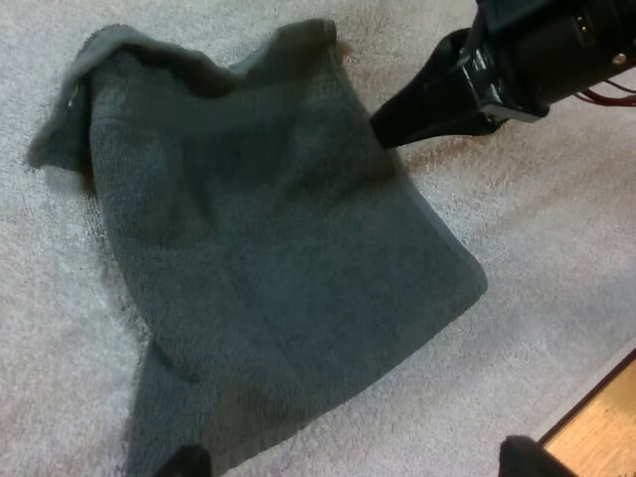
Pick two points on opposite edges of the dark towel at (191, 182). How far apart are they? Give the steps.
Real size ≈ 27.2 cm
Endpoints: (100, 31), (328, 409)
Apparent size = √((328 - 100)² + (409 - 31)²) = 441 px
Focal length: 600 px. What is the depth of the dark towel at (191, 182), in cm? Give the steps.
Depth = focal length · real size / apparent size = 600 · 27.2 / 441 = 37.0 cm
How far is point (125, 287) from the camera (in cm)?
35.9
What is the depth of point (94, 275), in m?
0.355
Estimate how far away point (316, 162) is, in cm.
42.0
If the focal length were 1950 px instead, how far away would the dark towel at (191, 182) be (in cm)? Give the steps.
Depth = focal length · real size / apparent size = 1950 · 27.2 / 441 = 120.3 cm
